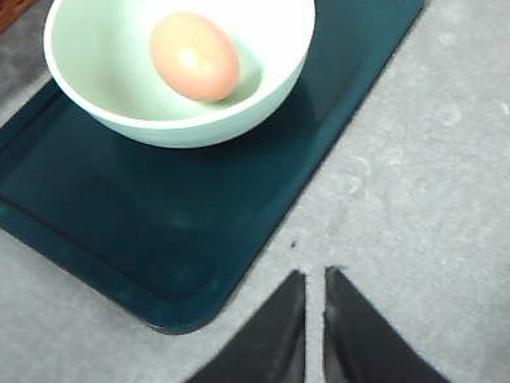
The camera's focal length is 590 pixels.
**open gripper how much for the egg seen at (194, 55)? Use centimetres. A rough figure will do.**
It's about 6 centimetres across.

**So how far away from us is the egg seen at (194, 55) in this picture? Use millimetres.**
Estimated at 310 millimetres.

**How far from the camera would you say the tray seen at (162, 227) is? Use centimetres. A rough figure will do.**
Roughly 30 centimetres.

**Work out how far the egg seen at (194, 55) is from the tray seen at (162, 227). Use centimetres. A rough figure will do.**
Approximately 9 centimetres.

